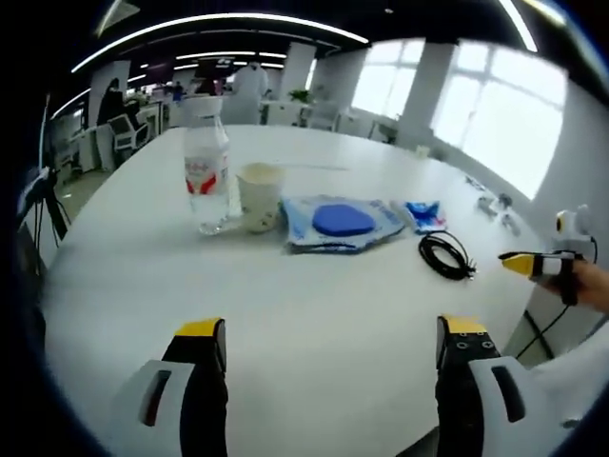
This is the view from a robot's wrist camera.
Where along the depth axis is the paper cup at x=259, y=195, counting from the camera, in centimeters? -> 22.8
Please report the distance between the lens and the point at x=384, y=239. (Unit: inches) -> 13.0
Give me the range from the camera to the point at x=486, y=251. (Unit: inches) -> 15.7
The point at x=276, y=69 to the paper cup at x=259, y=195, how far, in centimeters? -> 583.1
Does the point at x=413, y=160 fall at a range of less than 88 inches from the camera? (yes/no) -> yes
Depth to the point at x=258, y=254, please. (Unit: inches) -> 9.6
